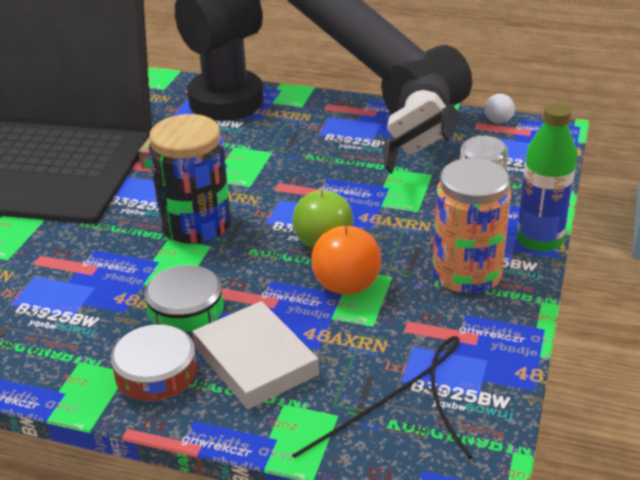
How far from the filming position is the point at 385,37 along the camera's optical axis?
132.4 centimetres

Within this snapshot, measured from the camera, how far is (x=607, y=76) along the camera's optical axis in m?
3.163

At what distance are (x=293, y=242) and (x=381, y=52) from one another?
314mm

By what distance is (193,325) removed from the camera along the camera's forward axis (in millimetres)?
1052

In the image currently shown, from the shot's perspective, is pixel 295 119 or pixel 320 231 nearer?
pixel 320 231

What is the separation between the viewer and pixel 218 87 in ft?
4.695

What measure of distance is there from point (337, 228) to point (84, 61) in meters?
0.504

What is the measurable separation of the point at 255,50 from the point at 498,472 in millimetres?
2665

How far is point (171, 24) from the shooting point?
357.8 cm

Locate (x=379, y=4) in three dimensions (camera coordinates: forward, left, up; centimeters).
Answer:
(368.3, -22.6, 89.5)

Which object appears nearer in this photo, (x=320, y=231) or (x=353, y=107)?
(x=320, y=231)

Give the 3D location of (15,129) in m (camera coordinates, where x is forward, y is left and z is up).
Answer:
(1.409, 0.442, 0.161)

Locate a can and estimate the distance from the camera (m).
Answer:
(184,297), 1.056 m

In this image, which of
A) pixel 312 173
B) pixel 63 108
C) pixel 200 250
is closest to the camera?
pixel 200 250

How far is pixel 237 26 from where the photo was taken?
4.515ft

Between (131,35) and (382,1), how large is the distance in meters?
2.500

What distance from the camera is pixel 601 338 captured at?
7.054ft

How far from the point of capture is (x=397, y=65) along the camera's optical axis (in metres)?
1.320
